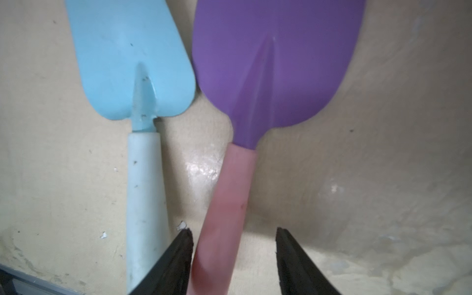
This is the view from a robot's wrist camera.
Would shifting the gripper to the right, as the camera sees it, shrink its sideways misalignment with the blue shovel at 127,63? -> No
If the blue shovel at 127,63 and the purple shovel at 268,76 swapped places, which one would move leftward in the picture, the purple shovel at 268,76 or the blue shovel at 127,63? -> The purple shovel
